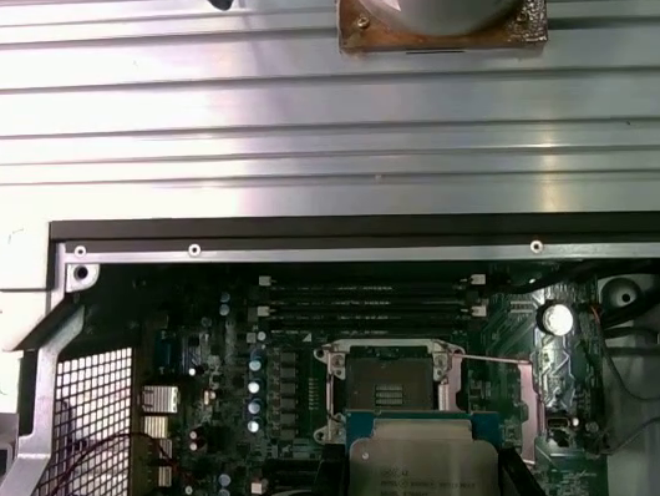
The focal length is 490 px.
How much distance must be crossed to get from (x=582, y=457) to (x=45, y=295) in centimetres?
32.6

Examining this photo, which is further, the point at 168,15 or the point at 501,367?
the point at 168,15

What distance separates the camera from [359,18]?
0.368 meters

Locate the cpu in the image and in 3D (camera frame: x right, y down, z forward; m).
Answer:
(422, 476), at (0.025, 0.062, 0.132)

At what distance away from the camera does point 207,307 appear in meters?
0.352

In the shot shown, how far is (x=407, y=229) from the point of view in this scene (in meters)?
0.194

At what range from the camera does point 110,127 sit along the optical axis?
39.7 centimetres

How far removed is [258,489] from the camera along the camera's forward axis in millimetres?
320

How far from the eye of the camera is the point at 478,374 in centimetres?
32.8

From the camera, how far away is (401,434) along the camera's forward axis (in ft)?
0.441

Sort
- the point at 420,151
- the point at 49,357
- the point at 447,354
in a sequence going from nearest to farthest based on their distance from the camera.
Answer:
the point at 49,357 → the point at 447,354 → the point at 420,151

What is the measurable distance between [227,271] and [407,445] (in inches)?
9.43

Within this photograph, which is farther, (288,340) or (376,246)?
(288,340)

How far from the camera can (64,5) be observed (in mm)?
411

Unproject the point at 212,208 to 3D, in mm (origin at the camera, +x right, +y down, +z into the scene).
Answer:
(-90, -30, 382)

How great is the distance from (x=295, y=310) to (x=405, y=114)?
6.66 inches

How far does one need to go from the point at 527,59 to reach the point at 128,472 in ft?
1.306

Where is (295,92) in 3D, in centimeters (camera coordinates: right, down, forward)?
(-2.6, -12.1, 38.4)
